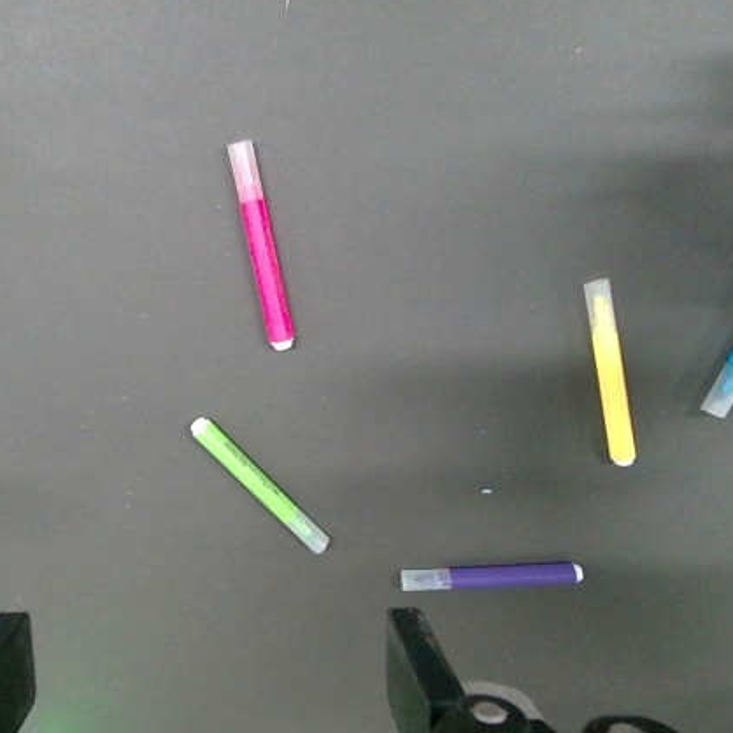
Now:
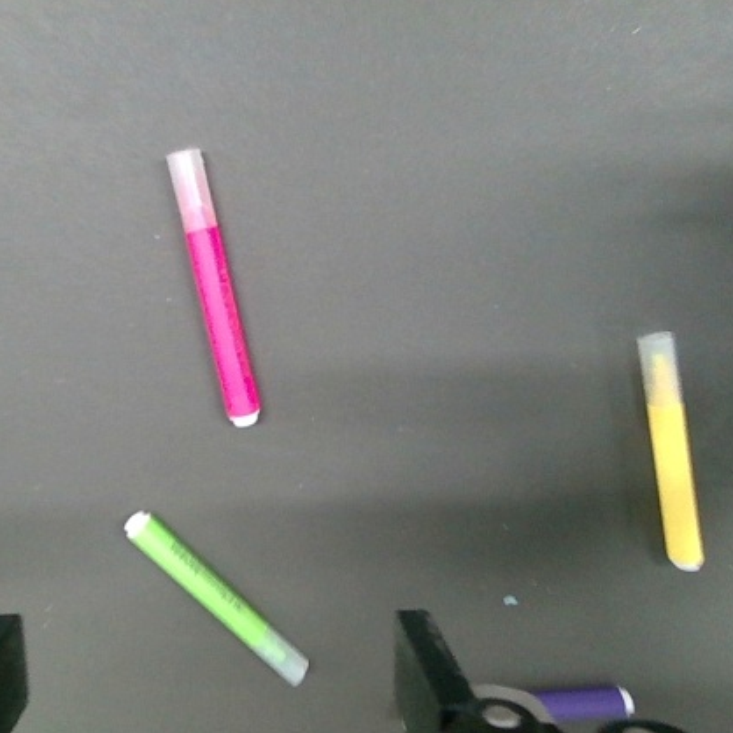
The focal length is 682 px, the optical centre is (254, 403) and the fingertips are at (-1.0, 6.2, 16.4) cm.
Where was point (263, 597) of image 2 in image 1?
[294, 482]
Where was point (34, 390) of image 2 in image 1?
[124, 323]
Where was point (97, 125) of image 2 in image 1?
[175, 123]
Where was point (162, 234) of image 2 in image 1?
[222, 204]
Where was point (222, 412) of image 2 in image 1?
[266, 340]
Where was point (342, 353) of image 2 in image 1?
[357, 295]
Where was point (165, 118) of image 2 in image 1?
[226, 117]
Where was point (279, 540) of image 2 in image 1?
[307, 437]
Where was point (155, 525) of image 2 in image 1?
[213, 427]
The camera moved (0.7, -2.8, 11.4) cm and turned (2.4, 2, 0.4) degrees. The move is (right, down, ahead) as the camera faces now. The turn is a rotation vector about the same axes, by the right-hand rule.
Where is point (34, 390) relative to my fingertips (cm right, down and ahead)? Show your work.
Match in image 1: (124, 323)
Lens distortion: small
Without the rotation = (124, 323) rotated by (-2.4, -2, -0.4) degrees = (99, 352)
Shift in x = 99 - 34 = 65 px
Pixels from centre = 99 - 254 = -155 px
Depth = (focal length * move right - pixels from centre * move ahead) / shift = (682 * 0.7 - (-155) * 11.4) / 65 = (477.4 - (-1767)) / 65 = 2244.4 / 65 = 34.5 cm
Right of the camera = (x - centre x) * depth / focal length = (34 - 254) * 34.5 / 682 = -11.1 cm
Down from the camera = (y - centre y) * depth / focal length = (390 - 403) * 34.5 / 682 = -0.7 cm
From the fingertips = (right, down, depth) - fingertips = (-11.1, -0.7, 34.5) - (-1.0, 6.2, 16.4) = (-10.1, -6.9, 18.1) cm
Between the fingers? no
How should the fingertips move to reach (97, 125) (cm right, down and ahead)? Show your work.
Match in image 1: (175, 123)
Lens distortion: small
Without the rotation = (175, 123) rotated by (-2.4, -2, -0.4) degrees = (150, 155)
Shift in x = 150 - 97 = 53 px
Pixels from centre = 150 - 254 = -104 px
Depth = (focal length * move right - pixels from centre * move ahead) / shift = (682 * 0.7 - (-104) * 11.4) / 53 = (477.4 - (-1185.6)) / 53 = 1663 / 53 = 31.4 cm
Right of the camera ≈ -7.3 cm
Down from the camera ≈ -13.0 cm
From the fingertips = (right, down, depth) - fingertips = (-7.3, -13.0, 31.4) - (-1.0, 6.2, 16.4) = (-6.3, -19.2, 15.0) cm
Between the fingers? no
